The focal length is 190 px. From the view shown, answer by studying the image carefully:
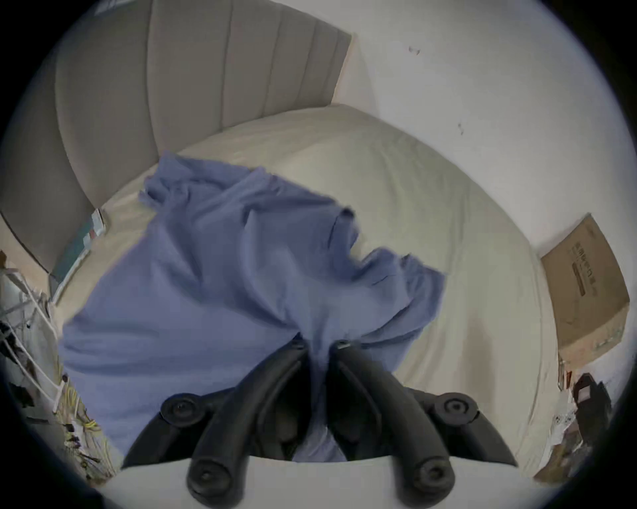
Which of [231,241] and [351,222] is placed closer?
[231,241]

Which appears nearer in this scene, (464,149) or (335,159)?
(335,159)

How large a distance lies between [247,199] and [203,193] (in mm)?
59

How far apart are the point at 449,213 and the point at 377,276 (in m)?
0.329

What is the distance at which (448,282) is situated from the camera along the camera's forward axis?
0.825ft

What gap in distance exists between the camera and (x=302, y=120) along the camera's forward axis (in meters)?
0.443

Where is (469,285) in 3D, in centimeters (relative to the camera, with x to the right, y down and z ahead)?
(26.7, 5.4, 26.2)

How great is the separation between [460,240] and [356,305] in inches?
12.46

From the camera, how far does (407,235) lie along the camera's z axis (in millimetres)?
279

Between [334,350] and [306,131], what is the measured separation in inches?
18.70

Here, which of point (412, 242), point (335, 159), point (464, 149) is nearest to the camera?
point (412, 242)

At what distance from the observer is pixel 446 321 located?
21.2 centimetres

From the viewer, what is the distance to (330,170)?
321 mm

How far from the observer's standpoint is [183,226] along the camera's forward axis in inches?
6.88

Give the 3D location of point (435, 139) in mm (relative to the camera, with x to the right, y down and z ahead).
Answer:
(529, -524, 642)

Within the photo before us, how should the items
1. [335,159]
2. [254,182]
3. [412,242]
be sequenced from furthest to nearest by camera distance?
[335,159] > [412,242] > [254,182]

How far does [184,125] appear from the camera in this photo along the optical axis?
25.1 cm

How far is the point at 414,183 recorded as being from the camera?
1.286 ft

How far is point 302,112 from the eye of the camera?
492 mm

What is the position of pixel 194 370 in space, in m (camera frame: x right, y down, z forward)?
(-0.103, 0.096, 0.115)

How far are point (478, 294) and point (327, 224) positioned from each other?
0.304 m

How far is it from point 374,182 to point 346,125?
0.324 m

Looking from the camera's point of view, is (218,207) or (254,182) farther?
(254,182)
